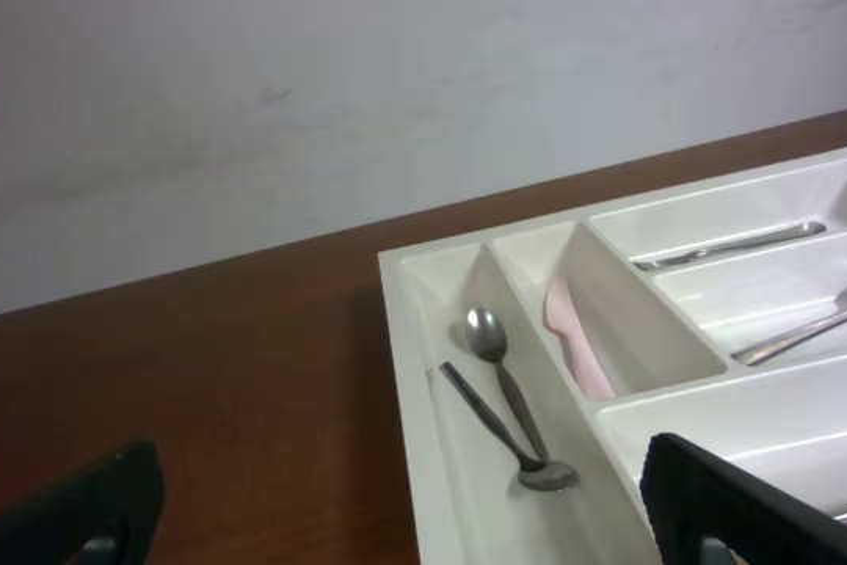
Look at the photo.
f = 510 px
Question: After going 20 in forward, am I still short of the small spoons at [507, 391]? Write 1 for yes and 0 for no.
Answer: 0

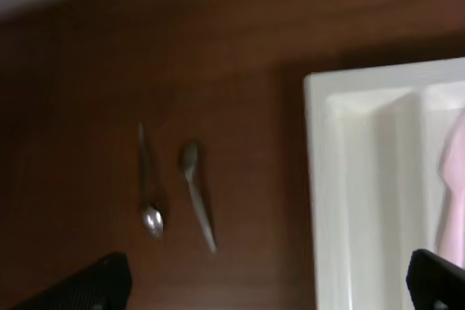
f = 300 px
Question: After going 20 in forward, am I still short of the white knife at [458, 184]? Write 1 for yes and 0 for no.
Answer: 0

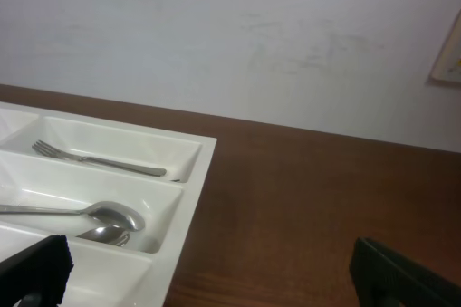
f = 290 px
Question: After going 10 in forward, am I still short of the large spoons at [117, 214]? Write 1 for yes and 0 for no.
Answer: 0

